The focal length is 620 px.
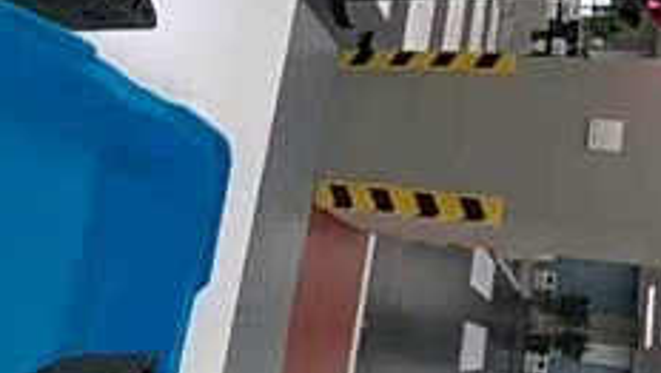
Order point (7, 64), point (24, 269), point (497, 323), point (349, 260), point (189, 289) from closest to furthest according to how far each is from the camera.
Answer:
1. point (7, 64)
2. point (24, 269)
3. point (189, 289)
4. point (349, 260)
5. point (497, 323)

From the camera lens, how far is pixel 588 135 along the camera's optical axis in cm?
231.6

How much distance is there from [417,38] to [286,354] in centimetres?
229.5

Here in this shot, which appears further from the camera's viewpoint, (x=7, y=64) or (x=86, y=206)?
(x=86, y=206)

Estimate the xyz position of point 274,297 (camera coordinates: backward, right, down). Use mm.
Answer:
(-2418, -209, 431)

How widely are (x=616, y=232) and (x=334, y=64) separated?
4.534ft

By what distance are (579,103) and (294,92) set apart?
1.119 metres

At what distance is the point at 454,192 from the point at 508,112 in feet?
1.292

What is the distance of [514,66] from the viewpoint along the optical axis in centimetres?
250.7

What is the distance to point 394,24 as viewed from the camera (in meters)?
3.540

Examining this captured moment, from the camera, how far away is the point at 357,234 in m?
3.329

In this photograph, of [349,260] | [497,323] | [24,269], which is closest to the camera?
[24,269]

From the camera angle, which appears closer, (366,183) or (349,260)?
(366,183)

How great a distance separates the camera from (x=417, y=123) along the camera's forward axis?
8.484 feet

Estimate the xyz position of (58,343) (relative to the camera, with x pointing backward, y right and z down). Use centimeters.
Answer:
(-45.4, -19.3, 11.2)

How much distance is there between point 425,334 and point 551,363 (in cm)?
911.2

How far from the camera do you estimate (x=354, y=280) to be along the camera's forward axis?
3.312 m

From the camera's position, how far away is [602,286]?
12472 mm

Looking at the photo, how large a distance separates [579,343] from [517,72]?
1168.8cm

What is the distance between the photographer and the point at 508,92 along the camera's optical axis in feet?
8.146

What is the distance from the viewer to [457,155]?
2482mm

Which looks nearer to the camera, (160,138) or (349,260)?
(160,138)

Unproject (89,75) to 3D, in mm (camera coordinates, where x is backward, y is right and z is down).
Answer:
(-370, -139, -65)
